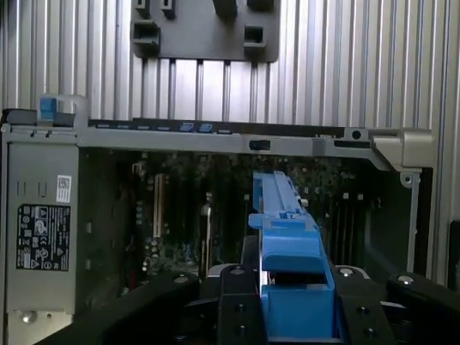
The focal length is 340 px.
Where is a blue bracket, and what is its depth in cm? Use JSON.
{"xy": [298, 310], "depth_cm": 9.4}
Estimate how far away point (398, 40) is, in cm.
48.9
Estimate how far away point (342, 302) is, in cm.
8.8
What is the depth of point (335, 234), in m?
0.473
